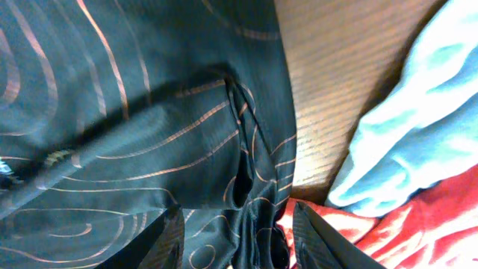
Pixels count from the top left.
Distance from the jaw tips to the red garment at column 423, row 237 along the approach axis?
=> 34mm.
how much to move the arm left or right and up or down so it lines up with the red garment at column 423, row 237
=> Right 112mm, then down 46mm.
Relative to where the hand is now, is the dark garment at column 148, row 120 left or right?
=> Left.
Figure out the distance from the fingertips to the light blue garment at column 414, row 146.
=> 107mm.
How far must the jaws travel forward to reach the level of the dark garment at column 148, row 120?
=> 39mm.
